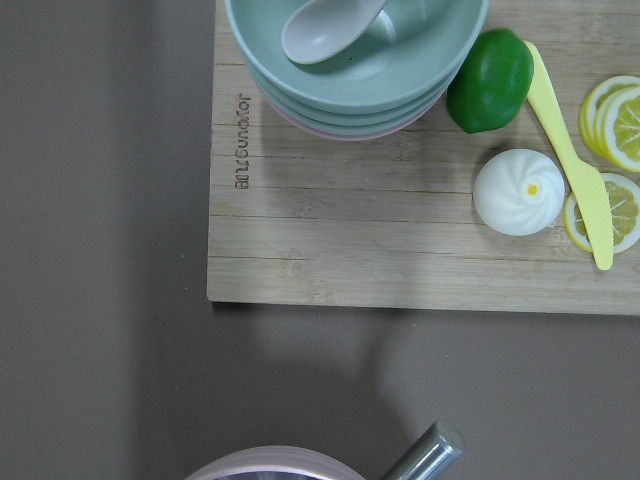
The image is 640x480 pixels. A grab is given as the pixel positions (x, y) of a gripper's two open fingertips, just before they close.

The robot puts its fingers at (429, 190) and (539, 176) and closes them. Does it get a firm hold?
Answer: No

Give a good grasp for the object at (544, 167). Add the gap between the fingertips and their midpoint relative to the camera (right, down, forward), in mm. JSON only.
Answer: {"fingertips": [[502, 138], [523, 248]], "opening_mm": 80, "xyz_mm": [136, -32, 328]}

